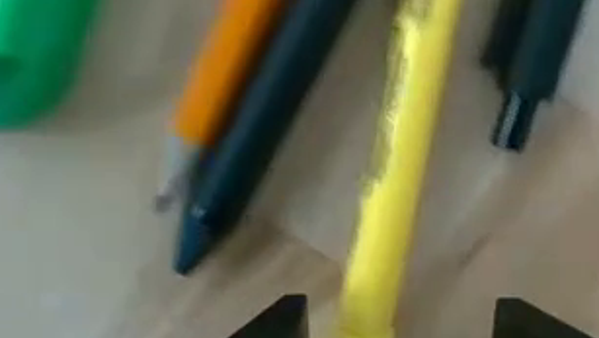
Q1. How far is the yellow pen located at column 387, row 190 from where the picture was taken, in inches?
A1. about 4.2 in

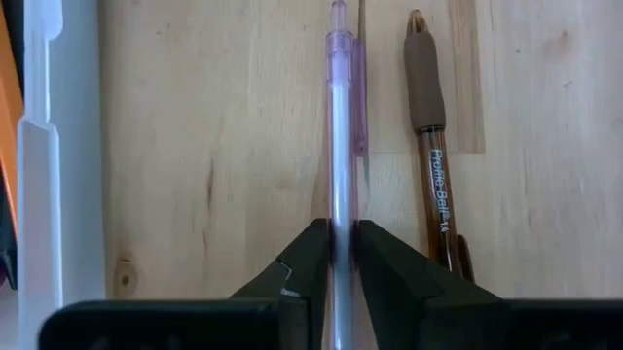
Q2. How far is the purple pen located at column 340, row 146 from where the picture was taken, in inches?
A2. about 4.0 in

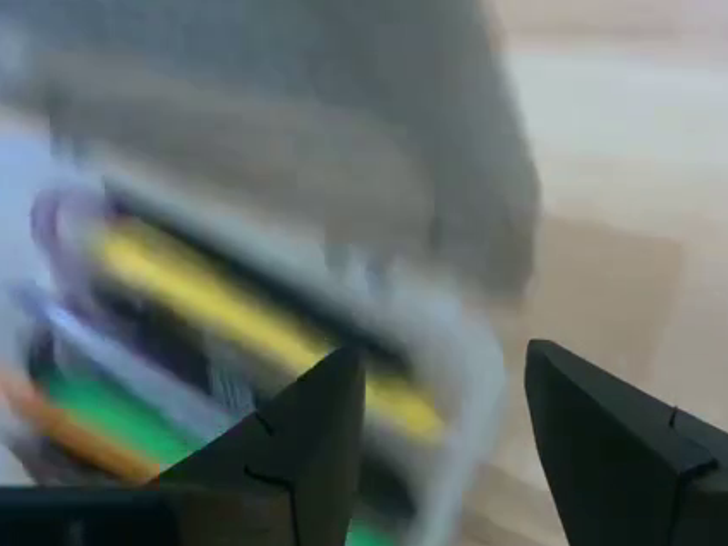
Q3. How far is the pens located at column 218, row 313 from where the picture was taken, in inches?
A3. about 7.7 in

